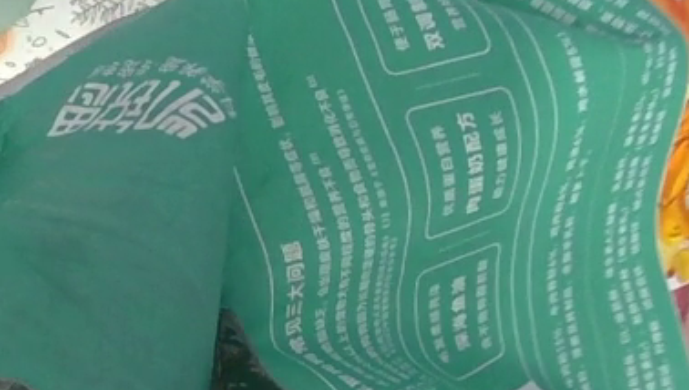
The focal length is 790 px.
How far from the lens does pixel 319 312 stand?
163mm

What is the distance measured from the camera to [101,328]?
93mm

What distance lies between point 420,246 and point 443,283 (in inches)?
0.42

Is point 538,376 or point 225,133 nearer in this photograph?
point 225,133

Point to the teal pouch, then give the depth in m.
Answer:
(449,199), 0.179 m

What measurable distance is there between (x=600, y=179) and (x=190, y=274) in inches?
5.17

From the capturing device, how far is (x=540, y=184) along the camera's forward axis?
0.635ft

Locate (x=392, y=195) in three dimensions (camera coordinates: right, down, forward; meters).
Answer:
(0.009, 0.000, 0.170)

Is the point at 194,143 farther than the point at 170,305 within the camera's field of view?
Yes

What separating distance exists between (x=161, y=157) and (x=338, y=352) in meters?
0.07

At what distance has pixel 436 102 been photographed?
177mm

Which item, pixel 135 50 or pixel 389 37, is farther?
pixel 389 37

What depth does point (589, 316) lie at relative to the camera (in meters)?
0.20

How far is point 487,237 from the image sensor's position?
0.19 meters

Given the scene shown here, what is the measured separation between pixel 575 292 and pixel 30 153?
134 millimetres

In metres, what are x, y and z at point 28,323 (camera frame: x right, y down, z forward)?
(-0.039, 0.016, 0.093)

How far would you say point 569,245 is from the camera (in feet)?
0.65

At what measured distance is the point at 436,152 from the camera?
17.6cm
